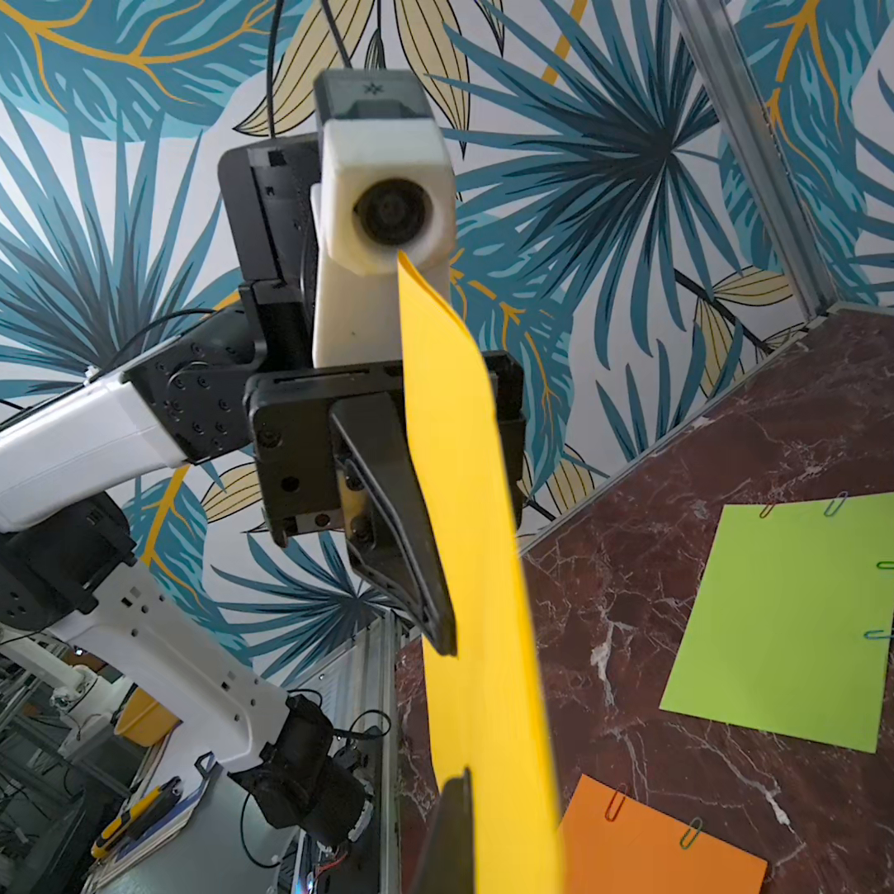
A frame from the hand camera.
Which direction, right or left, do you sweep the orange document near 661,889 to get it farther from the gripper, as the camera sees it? Right.
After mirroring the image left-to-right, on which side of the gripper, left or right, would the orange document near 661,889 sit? Left.
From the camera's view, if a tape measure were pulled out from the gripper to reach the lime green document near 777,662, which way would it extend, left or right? Right.
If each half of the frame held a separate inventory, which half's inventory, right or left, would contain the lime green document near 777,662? Right.
